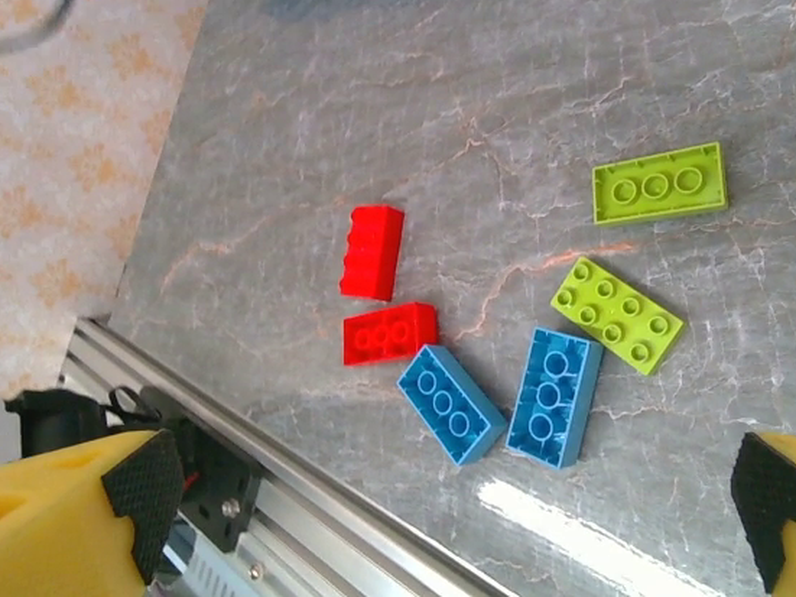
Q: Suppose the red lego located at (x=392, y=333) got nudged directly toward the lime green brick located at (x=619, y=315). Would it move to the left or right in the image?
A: Right
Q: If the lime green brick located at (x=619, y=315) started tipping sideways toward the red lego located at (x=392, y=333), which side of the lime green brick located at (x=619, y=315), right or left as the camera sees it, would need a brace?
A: Left
